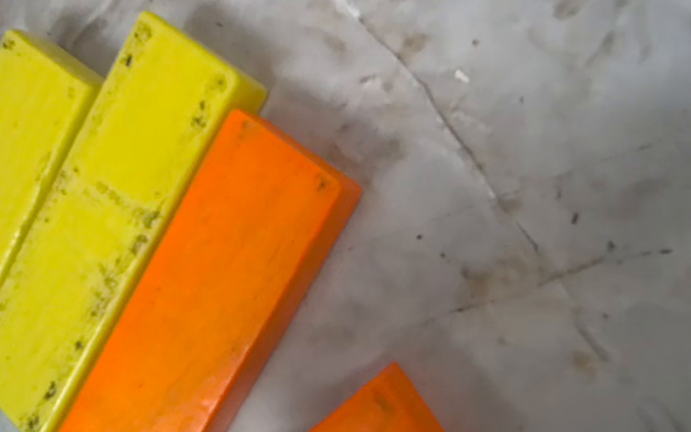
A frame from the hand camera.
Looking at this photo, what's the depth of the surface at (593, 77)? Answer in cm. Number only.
10.3
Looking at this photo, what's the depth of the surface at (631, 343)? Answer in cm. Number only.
10.0
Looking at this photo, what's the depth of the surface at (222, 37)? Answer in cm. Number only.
12.9
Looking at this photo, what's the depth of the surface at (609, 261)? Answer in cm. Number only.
10.2
